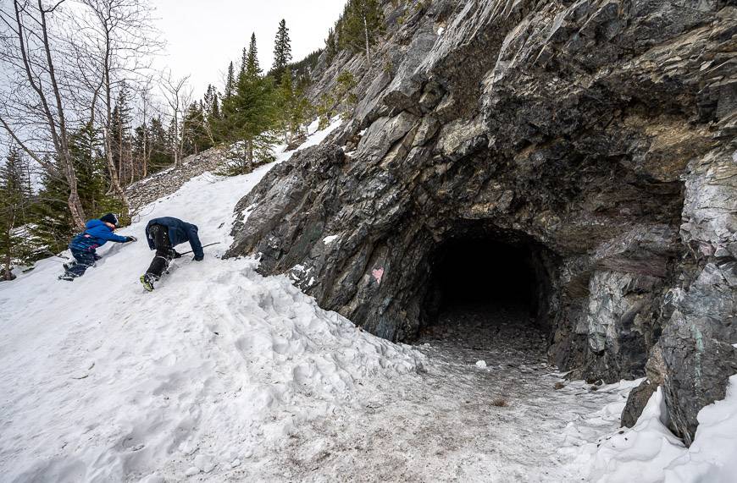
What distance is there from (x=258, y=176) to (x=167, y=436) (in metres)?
15.1

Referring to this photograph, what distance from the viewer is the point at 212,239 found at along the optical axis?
10484mm

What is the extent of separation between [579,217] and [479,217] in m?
2.77

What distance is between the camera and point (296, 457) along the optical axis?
401cm

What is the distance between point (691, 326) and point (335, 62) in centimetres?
5806

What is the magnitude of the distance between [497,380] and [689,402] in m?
4.30

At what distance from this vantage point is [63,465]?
3537mm

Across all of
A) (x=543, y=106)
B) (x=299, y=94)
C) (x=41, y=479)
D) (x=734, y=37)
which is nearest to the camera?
(x=41, y=479)

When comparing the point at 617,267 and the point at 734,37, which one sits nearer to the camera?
the point at 734,37

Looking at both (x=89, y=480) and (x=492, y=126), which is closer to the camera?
(x=89, y=480)

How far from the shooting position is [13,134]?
10289mm

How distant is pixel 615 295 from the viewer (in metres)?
6.80

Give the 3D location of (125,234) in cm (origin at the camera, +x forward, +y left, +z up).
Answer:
(1142, 999, 28)

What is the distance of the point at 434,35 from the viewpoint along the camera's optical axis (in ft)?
32.8

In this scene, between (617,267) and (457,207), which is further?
(457,207)

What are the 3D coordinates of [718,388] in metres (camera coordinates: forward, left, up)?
(3.30, -4.17, -1.75)

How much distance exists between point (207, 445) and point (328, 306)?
487 cm

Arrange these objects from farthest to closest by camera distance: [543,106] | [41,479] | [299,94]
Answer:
1. [299,94]
2. [543,106]
3. [41,479]

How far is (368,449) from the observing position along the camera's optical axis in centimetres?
419

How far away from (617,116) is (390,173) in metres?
5.67

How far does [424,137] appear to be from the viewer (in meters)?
8.89

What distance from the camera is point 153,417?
430 cm

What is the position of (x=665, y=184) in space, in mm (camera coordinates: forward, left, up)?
(5750, -6151, 1176)
